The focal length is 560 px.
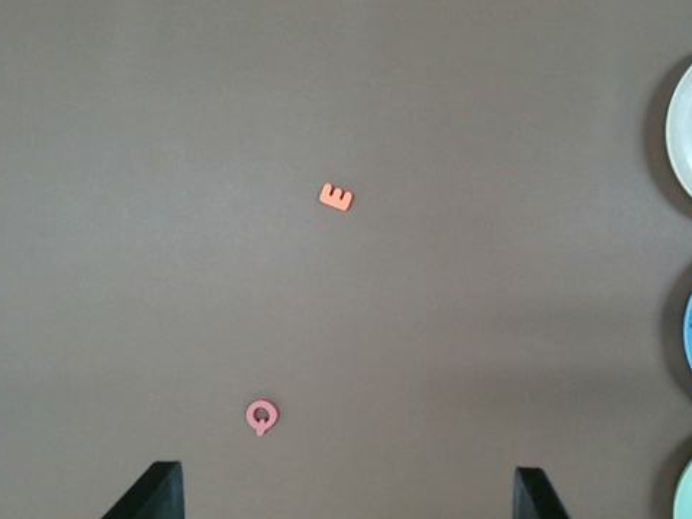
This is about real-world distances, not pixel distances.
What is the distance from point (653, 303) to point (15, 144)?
2.350 feet

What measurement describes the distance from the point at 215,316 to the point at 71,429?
20.5 centimetres

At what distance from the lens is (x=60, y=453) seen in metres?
0.635

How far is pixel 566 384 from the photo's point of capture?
1.954 ft

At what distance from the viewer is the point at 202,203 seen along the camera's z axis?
62.3 centimetres

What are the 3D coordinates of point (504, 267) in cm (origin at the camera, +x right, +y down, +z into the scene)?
(17.2, 0.9, 60.0)

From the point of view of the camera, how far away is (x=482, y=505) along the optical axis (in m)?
0.602

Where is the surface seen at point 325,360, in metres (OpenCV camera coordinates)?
(-0.022, 0.110, 0.614)

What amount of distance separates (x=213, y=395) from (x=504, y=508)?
344 millimetres

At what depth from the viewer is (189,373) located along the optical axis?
0.625 metres

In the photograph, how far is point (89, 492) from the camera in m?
0.633

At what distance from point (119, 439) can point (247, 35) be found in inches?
18.26

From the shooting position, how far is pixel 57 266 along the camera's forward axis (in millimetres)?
634

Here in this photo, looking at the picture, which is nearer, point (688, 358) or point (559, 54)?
point (688, 358)

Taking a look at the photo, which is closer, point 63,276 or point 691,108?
point 691,108

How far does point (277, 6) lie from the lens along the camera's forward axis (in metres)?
0.617

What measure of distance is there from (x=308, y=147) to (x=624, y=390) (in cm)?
43.6

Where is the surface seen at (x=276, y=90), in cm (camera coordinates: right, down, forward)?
(-7.4, -18.1, 61.7)

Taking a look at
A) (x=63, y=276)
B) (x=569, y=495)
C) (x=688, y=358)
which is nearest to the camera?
(x=688, y=358)

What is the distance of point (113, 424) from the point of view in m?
0.631

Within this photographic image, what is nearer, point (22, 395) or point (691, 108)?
point (691, 108)

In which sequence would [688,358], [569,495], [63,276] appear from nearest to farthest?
[688,358] → [569,495] → [63,276]

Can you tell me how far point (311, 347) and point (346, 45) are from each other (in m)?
0.327
